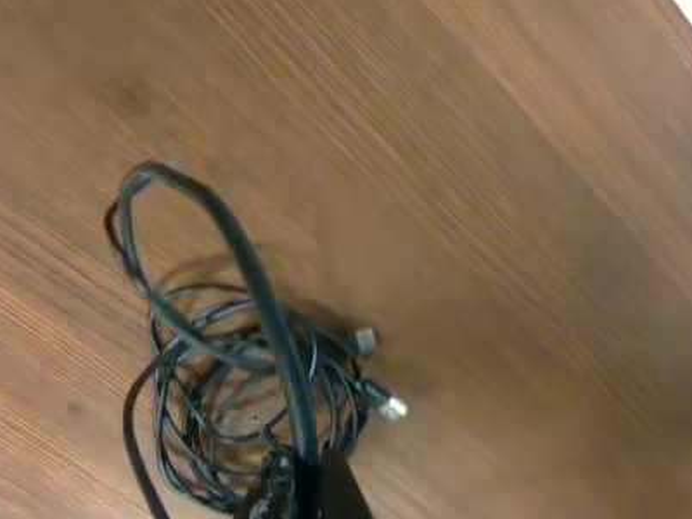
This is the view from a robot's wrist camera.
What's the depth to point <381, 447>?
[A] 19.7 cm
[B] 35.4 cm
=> [B] 35.4 cm
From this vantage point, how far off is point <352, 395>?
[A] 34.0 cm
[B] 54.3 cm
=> [A] 34.0 cm
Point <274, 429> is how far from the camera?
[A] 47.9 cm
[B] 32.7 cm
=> [B] 32.7 cm
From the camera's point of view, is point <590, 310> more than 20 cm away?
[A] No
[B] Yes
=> [B] Yes
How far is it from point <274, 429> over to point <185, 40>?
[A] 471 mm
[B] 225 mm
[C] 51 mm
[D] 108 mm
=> [B] 225 mm
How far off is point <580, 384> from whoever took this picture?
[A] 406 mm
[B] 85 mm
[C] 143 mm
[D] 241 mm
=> [A] 406 mm
